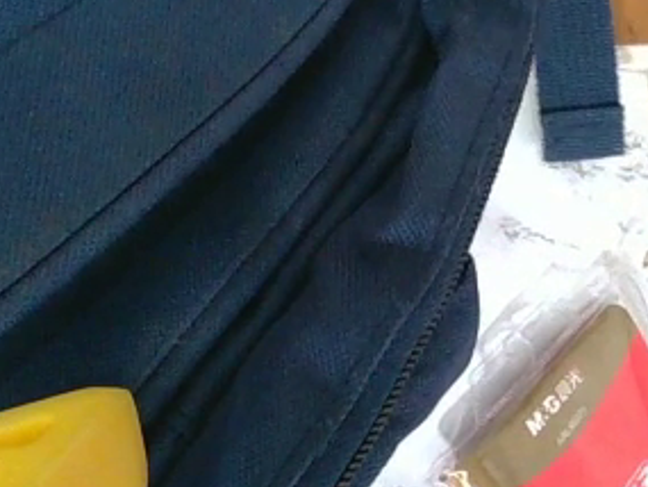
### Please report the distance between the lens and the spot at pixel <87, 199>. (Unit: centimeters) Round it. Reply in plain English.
From where the picture was taken, the spot at pixel <87, 199> is about 14 centimeters away.

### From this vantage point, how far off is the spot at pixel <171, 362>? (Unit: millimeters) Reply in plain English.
The distance between the lens and the spot at pixel <171, 362> is 146 millimeters.

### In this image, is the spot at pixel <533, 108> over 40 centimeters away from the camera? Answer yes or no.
no

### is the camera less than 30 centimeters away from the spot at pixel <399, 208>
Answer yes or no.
yes

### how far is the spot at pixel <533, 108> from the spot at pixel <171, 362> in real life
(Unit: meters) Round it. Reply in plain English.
A straight line from the spot at pixel <171, 362> to the spot at pixel <533, 108> would be 0.16 meters long.

